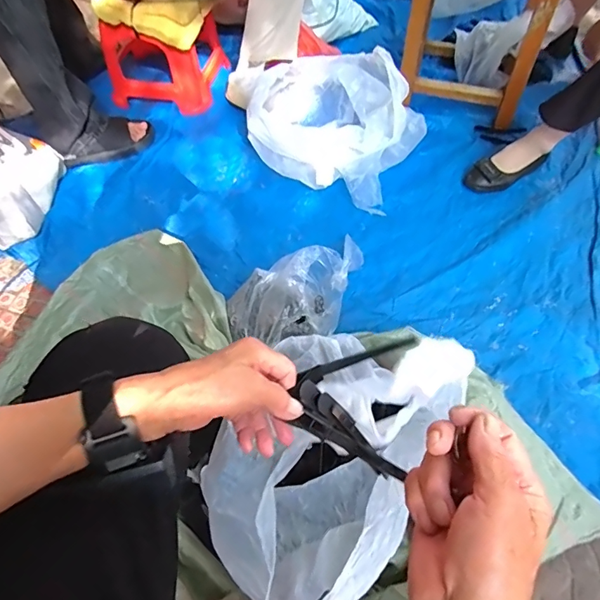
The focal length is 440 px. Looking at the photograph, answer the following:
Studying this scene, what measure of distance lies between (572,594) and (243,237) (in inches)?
34.10

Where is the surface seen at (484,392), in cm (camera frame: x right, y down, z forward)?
(29.9, 15.0, 71.6)

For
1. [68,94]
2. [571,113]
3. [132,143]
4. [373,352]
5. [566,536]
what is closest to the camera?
[373,352]

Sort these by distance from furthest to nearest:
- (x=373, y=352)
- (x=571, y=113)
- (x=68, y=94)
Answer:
1. (x=68, y=94)
2. (x=571, y=113)
3. (x=373, y=352)

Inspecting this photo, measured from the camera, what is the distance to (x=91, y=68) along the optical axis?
1373 mm

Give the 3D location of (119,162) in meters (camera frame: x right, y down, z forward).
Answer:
(-0.476, -0.362, 1.161)

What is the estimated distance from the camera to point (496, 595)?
20.5 cm

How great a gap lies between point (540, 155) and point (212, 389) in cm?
104.4

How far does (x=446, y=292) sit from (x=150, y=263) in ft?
2.087

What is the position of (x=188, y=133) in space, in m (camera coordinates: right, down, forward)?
(-0.312, -0.465, 1.230)

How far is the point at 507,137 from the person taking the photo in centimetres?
115.5

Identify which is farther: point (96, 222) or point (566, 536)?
point (96, 222)

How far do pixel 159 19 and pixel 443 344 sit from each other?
1086mm

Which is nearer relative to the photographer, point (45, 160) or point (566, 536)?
point (566, 536)

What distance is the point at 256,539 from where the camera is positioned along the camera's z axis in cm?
49.9

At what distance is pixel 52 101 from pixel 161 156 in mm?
268

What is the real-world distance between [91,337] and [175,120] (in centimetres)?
103.2

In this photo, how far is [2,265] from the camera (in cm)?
101.0

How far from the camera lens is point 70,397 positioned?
30.2 centimetres

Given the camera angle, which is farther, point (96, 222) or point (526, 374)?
point (96, 222)

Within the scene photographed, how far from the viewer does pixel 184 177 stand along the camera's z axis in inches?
44.30

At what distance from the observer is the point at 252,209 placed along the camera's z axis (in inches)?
42.43

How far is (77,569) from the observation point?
13.37 inches
